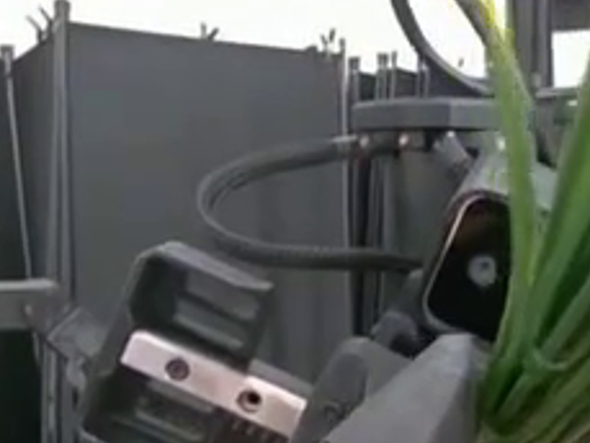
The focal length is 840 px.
Of the two, the point at (173, 45) and the point at (526, 32), which is closest to the camera?
A) the point at (173, 45)
B) the point at (526, 32)
Answer: B)
Of the two, the point at (325, 86) and the point at (416, 158), which is closest to the camera?
A) the point at (325, 86)
B) the point at (416, 158)
Answer: B)
distance from camera to the point at (171, 173)?
A) 247 centimetres
B) 152 centimetres
C) 402 centimetres
Answer: A)
What distance is the point at (297, 307) from the camera at?
A) 519 centimetres
B) 261 centimetres
Answer: B)
Give me the depth of the point at (246, 137).
A) 164 centimetres
B) 254 centimetres
C) 106 centimetres
Answer: B)
